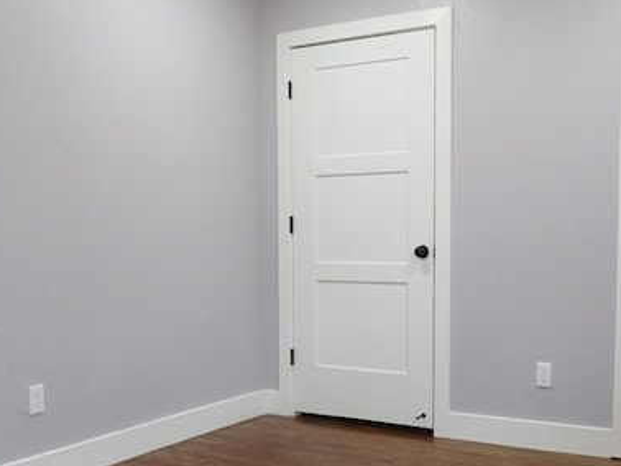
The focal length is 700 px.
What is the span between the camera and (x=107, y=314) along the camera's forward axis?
119 inches

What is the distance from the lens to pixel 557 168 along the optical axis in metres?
3.10

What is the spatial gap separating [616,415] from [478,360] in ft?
2.19

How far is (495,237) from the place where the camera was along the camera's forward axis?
324 centimetres

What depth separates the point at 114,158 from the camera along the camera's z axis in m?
3.11

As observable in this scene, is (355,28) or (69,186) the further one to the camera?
(355,28)

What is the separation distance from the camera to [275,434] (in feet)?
11.3

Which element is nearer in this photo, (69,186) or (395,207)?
(69,186)

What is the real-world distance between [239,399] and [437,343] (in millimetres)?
1125

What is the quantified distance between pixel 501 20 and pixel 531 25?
143 millimetres

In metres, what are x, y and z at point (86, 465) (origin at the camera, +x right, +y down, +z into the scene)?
(-0.91, 0.95, 2.88)

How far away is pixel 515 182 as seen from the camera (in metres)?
3.20

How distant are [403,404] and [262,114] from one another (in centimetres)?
176

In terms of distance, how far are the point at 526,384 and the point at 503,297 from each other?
42cm

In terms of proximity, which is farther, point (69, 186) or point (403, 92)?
point (403, 92)

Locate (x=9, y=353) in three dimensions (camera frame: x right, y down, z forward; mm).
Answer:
(-1093, 445, 2628)

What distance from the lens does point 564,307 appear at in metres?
3.06

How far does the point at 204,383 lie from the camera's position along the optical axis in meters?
3.53

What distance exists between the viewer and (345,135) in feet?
12.1

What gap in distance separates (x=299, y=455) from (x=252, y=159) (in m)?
1.65

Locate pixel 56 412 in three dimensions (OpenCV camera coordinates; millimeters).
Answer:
(-992, 710, 2794)
